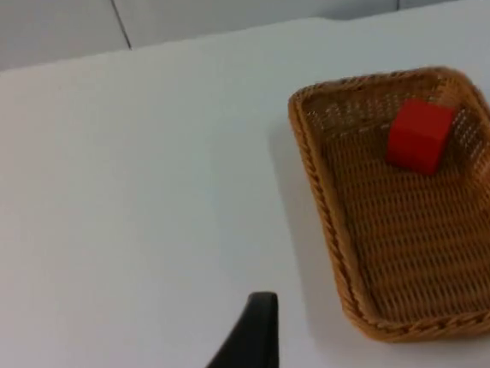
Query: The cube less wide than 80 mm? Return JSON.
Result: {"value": true}
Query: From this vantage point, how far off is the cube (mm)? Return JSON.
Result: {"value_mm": 486}
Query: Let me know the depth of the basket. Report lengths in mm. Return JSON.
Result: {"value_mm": 449}
